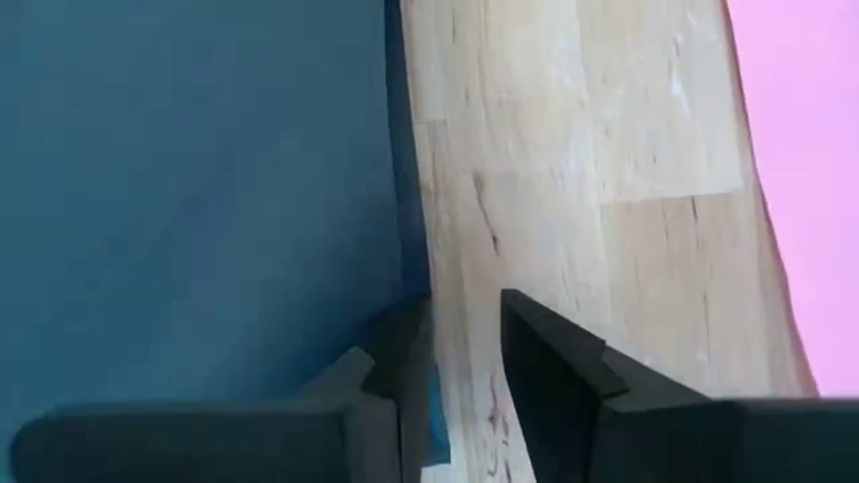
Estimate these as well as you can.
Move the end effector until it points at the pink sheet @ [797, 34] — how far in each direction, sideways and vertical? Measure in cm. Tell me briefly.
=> 9.8 cm right and 6.8 cm up, then it's aligned.
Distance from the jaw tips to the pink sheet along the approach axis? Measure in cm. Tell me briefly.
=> Approximately 4.5 cm.
